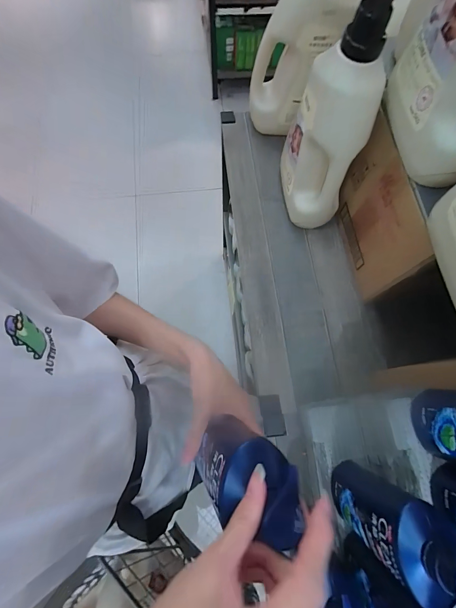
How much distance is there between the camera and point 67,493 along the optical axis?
0.791ft

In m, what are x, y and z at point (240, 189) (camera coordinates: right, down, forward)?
(0.034, -0.300, 0.734)

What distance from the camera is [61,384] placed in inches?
9.30

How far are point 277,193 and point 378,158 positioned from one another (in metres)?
0.250

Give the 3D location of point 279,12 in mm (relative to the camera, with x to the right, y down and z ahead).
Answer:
(99, -553, 535)

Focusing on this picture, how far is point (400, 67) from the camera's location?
0.406 meters

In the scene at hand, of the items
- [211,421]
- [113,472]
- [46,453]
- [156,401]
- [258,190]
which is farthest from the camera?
[258,190]

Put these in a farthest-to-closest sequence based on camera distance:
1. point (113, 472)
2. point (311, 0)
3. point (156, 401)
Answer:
point (311, 0), point (156, 401), point (113, 472)

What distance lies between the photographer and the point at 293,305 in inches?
24.64

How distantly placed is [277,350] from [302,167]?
14.81 inches

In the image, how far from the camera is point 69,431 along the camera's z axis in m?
0.244

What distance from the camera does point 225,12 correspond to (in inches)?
54.81

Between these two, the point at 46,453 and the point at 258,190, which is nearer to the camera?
the point at 46,453

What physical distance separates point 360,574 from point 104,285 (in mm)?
503

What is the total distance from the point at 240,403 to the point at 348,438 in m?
0.229

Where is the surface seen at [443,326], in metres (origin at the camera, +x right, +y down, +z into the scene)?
(0.488, 0.051, 0.624)

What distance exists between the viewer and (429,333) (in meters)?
0.646

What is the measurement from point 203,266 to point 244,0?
129.4 centimetres

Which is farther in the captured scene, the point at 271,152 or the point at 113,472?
the point at 271,152

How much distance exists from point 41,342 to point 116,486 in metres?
0.201

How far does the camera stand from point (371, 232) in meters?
0.555

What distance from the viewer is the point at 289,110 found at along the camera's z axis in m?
0.665

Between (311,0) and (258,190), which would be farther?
(258,190)
